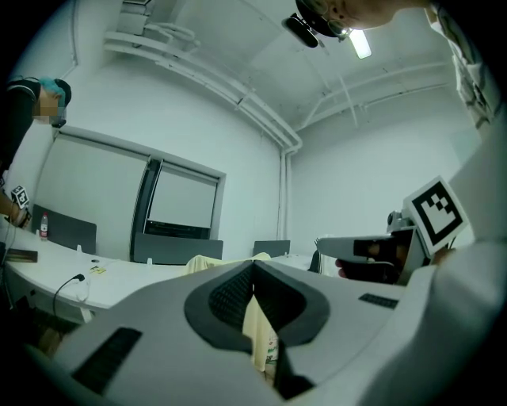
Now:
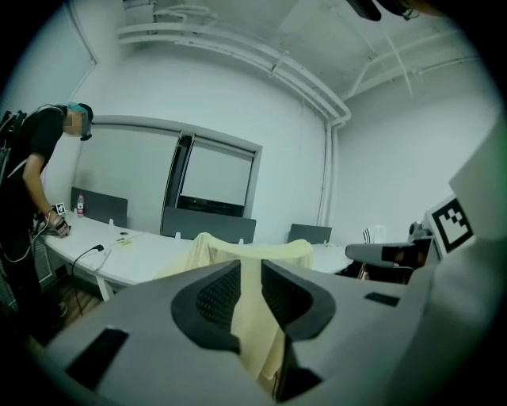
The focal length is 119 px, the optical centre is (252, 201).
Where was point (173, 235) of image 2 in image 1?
[145, 261]
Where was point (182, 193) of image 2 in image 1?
[150, 217]
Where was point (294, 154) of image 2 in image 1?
[253, 179]
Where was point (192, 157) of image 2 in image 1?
[159, 182]
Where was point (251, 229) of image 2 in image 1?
[219, 249]
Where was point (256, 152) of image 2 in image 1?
[220, 178]
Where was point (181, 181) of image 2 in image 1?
[149, 206]
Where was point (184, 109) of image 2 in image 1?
[156, 134]
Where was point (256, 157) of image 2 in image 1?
[220, 183]
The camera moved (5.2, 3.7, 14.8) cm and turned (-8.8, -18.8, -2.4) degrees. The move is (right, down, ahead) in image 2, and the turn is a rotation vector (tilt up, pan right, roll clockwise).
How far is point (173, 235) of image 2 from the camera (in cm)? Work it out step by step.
In image 1: (145, 261)
Lens distortion: too large to triangulate
Depth by eye ≈ 84.4 cm
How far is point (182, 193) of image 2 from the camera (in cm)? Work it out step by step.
In image 1: (150, 217)
Lens distortion: too large to triangulate
Depth by eye ≈ 107.7 cm
